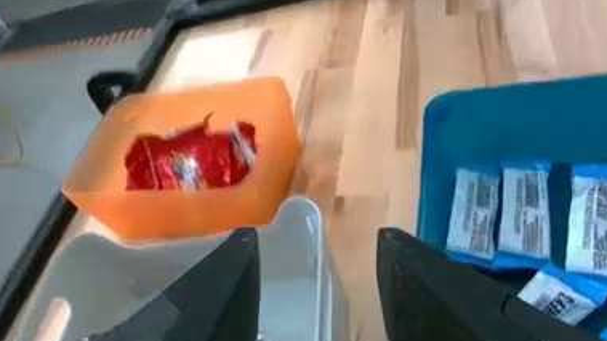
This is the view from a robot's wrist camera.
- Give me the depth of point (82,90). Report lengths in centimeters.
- 270.8 centimeters.
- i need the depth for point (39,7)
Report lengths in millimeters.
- 3931 millimeters.
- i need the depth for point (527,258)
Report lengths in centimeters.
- 31.5 centimeters.
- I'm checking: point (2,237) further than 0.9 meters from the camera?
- Yes.
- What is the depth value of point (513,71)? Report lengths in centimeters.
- 45.1 centimeters.
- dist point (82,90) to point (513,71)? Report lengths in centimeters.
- 266.2 centimeters.
